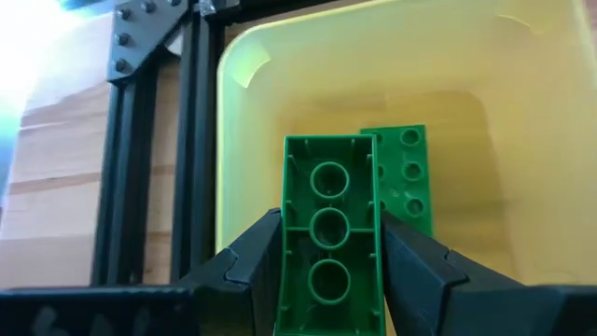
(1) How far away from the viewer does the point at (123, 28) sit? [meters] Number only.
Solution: 0.206
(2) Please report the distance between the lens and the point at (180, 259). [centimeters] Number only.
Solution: 16.6
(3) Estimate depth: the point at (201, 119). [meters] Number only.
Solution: 0.180
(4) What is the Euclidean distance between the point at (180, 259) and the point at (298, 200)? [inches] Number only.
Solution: 3.9
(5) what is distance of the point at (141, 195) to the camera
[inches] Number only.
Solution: 7.7
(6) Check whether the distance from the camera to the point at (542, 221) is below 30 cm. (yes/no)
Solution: yes
